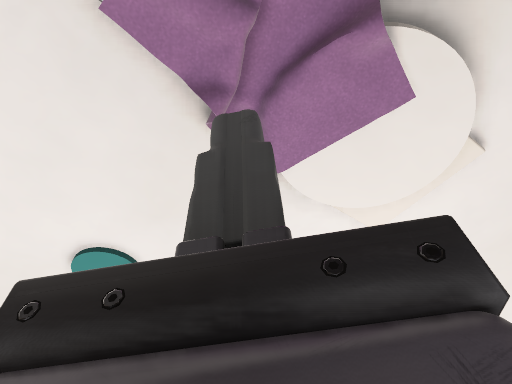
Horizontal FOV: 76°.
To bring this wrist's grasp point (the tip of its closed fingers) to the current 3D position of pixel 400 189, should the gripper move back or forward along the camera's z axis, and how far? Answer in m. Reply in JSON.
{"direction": "forward", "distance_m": 0.150}

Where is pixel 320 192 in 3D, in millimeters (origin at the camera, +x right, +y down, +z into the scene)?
(60, 0, 309)

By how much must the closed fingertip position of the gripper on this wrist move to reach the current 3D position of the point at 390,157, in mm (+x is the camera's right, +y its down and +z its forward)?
(122, -5, 130)

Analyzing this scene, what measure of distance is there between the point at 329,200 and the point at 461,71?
145mm

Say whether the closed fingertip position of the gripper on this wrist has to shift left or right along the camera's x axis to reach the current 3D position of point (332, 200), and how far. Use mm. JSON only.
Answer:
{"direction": "right", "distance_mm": 80}

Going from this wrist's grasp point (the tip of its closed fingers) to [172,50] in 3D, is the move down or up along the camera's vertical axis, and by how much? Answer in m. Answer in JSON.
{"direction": "up", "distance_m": 0.072}

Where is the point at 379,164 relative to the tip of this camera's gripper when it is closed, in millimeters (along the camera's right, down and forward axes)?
(114, 0, 135)

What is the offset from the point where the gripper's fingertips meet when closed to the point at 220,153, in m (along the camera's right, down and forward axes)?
(-0.006, 0.011, -0.035)

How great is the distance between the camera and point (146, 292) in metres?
0.07

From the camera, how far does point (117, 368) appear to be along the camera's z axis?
2.12 inches

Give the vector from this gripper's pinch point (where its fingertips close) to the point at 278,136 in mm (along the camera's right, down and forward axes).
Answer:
(25, -21, 121)

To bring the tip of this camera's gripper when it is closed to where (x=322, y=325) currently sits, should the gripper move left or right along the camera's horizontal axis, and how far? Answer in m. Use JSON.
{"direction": "right", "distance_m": 0.018}

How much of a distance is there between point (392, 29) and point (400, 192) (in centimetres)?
14.3

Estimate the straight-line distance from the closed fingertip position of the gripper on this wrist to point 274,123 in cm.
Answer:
12.0

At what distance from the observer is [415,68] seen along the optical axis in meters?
0.24

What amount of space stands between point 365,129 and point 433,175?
0.262ft

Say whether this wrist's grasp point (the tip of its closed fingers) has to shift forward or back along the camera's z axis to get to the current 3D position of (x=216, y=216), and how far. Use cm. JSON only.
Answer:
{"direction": "back", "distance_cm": 6.0}

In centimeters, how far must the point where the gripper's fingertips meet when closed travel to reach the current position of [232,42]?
10.1

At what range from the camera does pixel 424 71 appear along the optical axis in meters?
0.24

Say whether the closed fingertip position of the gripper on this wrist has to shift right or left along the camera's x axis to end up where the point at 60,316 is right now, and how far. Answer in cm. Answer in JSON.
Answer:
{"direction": "left", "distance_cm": 3.1}
